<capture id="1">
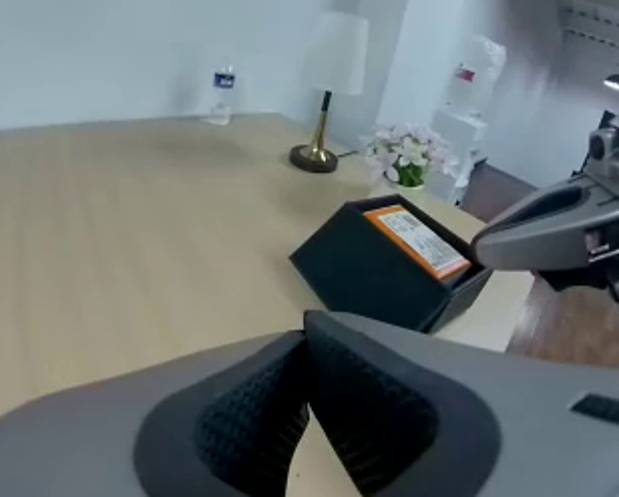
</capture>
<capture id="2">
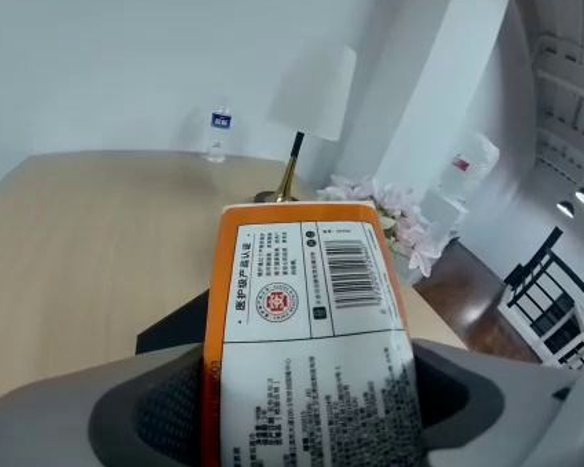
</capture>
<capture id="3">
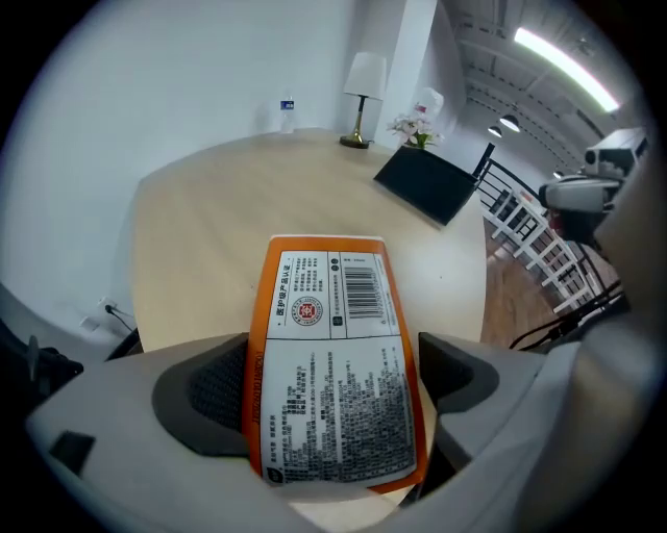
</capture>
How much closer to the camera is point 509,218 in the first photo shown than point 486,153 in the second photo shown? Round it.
29 in
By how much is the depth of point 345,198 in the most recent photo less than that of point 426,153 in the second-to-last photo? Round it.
25 in
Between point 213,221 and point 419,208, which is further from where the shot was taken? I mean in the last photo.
point 419,208
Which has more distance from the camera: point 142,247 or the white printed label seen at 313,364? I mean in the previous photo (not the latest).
point 142,247
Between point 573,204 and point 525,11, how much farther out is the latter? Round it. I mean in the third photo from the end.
82 in
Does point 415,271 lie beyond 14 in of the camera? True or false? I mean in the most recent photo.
false
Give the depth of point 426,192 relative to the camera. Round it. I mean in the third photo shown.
11 in
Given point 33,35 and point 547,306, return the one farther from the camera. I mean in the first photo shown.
point 547,306
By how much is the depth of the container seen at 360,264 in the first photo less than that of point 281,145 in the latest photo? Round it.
3 in
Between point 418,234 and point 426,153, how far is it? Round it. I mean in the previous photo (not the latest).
38 in
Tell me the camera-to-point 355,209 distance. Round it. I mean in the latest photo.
10 in
